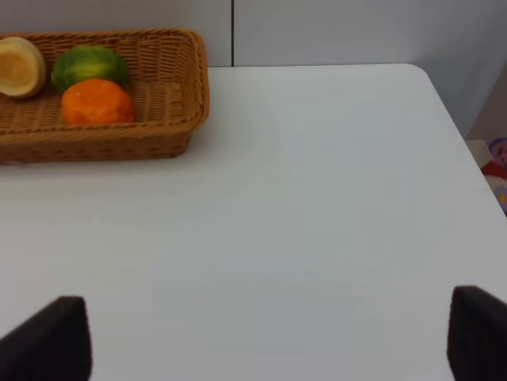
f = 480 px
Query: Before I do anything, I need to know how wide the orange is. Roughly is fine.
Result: Approximately 70 millimeters.
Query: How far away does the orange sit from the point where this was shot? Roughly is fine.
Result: Approximately 503 millimeters.
